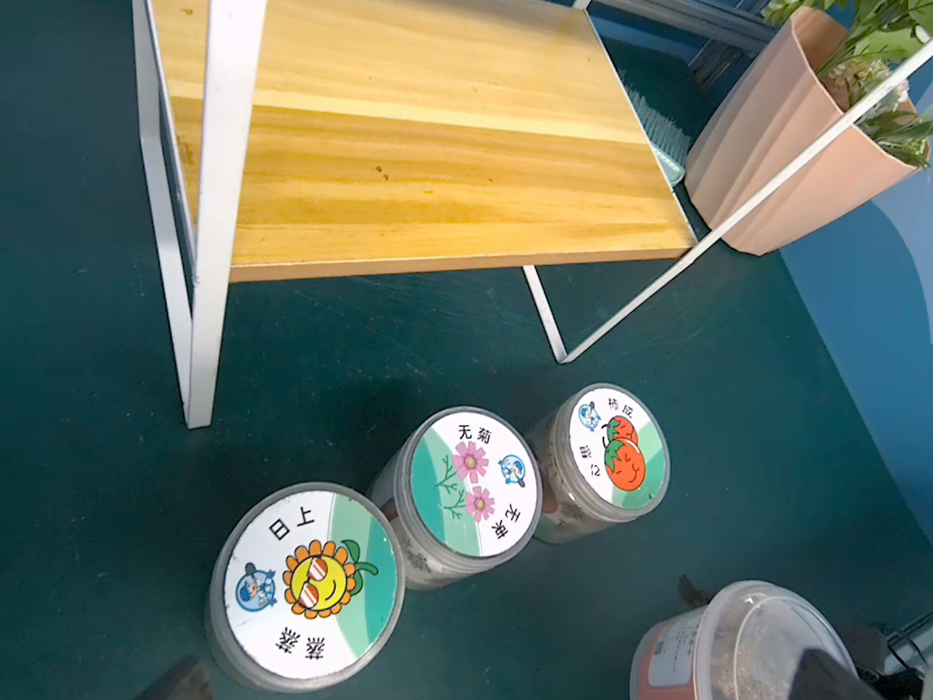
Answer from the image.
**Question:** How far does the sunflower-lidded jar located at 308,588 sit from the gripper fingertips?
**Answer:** 0.189 m

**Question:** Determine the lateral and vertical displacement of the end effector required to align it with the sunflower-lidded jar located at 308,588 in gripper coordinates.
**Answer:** left 0.086 m and down 0.122 m

